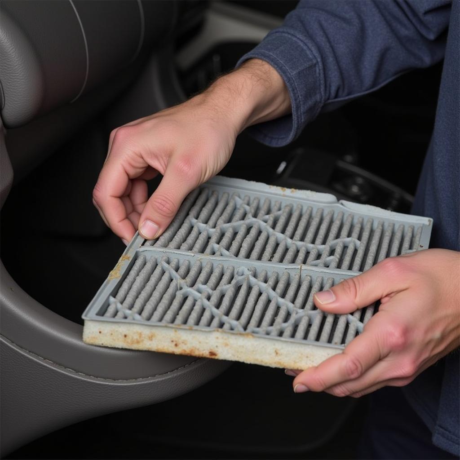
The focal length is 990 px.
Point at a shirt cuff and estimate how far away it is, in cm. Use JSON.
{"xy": [295, 82], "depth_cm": 85.0}
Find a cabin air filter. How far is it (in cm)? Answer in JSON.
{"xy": [248, 276], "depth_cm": 71.0}
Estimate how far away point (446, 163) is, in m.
0.85
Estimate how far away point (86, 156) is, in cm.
108.9
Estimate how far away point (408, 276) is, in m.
0.68
